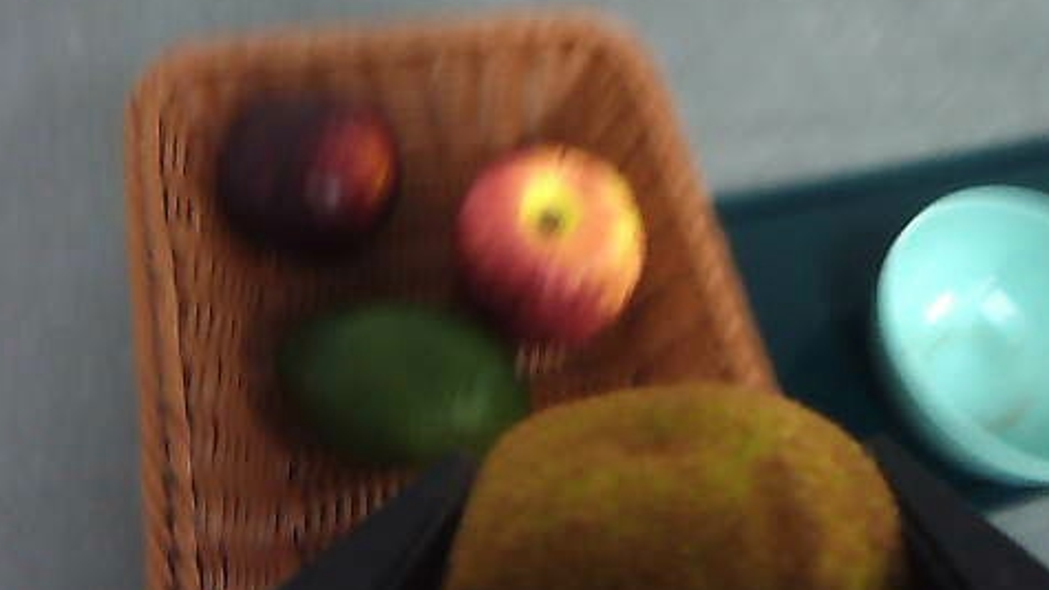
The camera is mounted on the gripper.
Which vertical line of a 3x3 composition grid lies closer to the bowl near (1030, 336): left or right?
A. right
B. left
A. right
In a horizontally flipped copy of this photo, which side of the red-and-yellow apple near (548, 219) would the dark red fruit near (308, 164) be on: left or right?
A. left
B. right
B. right
